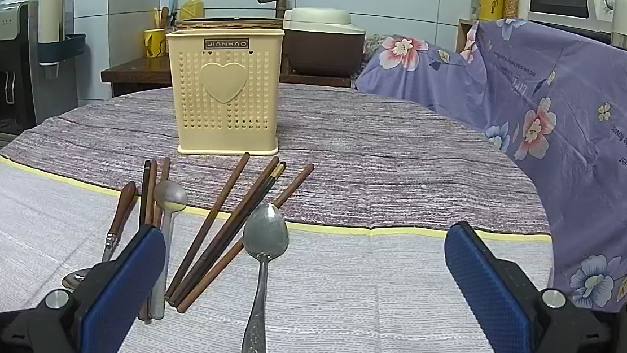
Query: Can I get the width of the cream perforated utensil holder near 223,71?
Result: Approx. 13.2 cm.
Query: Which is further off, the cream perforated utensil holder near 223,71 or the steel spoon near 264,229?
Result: The cream perforated utensil holder.
